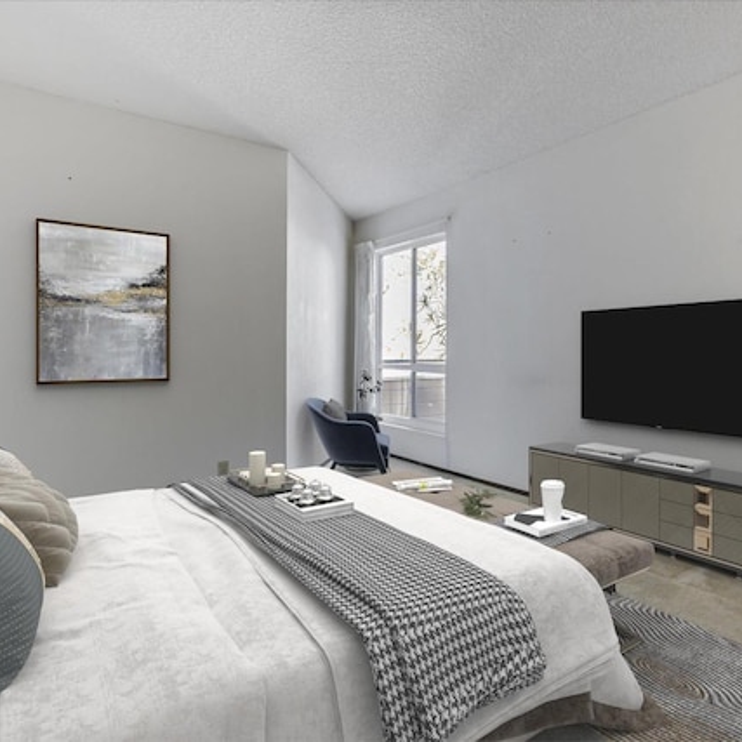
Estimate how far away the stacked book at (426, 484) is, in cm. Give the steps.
Opposite edges: (394, 487), (453, 482)
True size ≈ 29.9 cm
Apparent size = sqrt((453 - 394)^2 + (487 - 482)^2) = 59 px
Focal length ≈ 560 px
Depth = focal length * true size / apparent size = 560 * 29.9 / 59 = 283.8 cm
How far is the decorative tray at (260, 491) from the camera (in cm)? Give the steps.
Opposite edges: (227, 479), (299, 482)
True size ≈ 29.5 cm
Apparent size = sqrt((299 - 227)^2 + (482 - 479)^2) = 72 px
Depth = focal length * true size / apparent size = 560 * 29.5 / 72 = 229.4 cm
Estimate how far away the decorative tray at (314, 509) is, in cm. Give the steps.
Opposite edges: (277, 506), (354, 508)
True size ≈ 27.4 cm
Apparent size = sqrt((354 - 277)^2 + (508 - 506)^2) = 77 px
Depth = focal length * true size / apparent size = 560 * 27.4 / 77 = 199.3 cm
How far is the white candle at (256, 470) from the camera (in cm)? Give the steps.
Opposite edges: (257, 449), (257, 487)
True size ≈ 15.4 cm
Apparent size = 487 - 449 = 38 px
Depth = focal length * true size / apparent size = 560 * 15.4 / 38 = 226.9 cm
